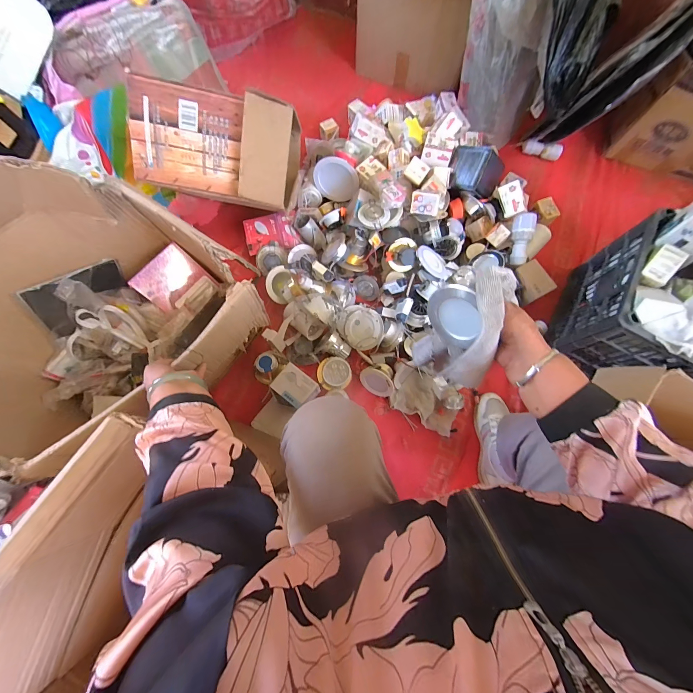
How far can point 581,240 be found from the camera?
101.3 cm

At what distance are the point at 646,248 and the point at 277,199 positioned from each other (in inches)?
34.77

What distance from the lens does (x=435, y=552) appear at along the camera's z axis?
22.3 cm

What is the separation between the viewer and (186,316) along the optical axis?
724 mm

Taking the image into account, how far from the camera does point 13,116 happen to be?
2.303ft

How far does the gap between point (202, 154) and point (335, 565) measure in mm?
833

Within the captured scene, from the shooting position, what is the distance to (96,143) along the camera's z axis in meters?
0.816

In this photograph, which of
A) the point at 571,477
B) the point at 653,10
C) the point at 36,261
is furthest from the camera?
the point at 653,10

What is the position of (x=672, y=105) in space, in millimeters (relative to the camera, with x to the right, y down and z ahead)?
(1072, -792, 975)

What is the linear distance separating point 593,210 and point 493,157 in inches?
20.83

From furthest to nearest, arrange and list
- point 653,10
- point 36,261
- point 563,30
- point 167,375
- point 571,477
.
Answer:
point 653,10 > point 563,30 > point 36,261 > point 167,375 > point 571,477

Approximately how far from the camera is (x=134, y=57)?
0.860 meters

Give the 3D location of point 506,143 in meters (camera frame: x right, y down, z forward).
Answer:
(0.607, -0.770, 1.125)

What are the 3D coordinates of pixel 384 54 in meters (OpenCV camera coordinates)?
(0.143, -1.108, 1.126)

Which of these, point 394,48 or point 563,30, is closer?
point 563,30

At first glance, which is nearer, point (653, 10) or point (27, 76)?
point (27, 76)

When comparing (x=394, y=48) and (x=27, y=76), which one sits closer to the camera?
(x=27, y=76)

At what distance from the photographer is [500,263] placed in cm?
84.1

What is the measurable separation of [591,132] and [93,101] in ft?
5.445

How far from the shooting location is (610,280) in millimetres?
762

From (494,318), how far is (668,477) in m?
0.217

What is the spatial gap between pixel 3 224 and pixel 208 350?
0.434m

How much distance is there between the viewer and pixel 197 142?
26.73 inches
